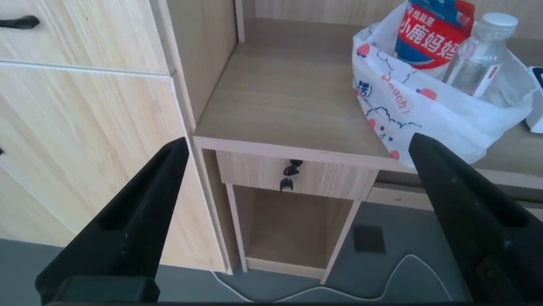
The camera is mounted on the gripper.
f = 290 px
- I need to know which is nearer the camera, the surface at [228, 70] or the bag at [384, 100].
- The bag at [384, 100]
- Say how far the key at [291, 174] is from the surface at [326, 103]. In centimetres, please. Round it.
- Roughly 15 centimetres
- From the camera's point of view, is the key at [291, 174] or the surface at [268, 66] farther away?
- The surface at [268, 66]
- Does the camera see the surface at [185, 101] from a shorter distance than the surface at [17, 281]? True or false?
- True
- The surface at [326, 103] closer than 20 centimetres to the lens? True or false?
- False
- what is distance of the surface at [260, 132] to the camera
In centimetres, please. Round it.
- Roughly 46 centimetres
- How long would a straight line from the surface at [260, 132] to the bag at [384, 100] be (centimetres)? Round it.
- Roughly 20 centimetres
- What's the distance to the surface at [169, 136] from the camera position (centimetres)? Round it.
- Roughly 46 centimetres
